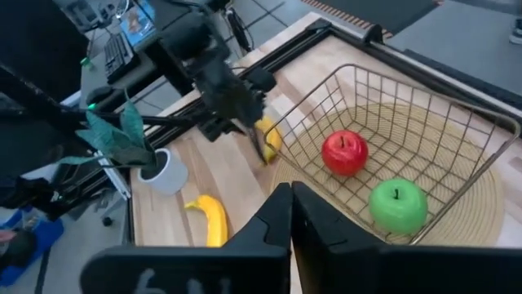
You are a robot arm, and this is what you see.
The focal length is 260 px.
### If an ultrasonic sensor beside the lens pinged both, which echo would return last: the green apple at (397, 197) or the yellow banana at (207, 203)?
The yellow banana.

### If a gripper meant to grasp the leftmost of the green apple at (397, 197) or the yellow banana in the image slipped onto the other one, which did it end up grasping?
The green apple.

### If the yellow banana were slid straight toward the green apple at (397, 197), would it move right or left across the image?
Right.

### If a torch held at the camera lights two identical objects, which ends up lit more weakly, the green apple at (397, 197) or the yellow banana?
The yellow banana.

